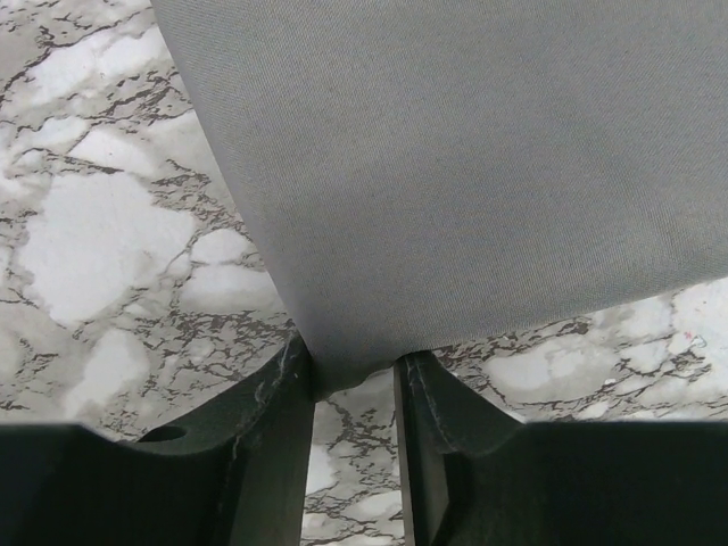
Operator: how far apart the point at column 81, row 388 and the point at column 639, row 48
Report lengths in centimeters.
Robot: 19.6 cm
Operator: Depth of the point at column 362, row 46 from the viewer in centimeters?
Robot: 12.9 cm
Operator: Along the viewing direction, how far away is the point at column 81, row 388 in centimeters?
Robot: 16.7 cm
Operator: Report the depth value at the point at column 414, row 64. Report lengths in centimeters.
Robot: 12.9 cm
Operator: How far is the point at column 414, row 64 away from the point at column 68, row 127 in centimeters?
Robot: 9.9 cm
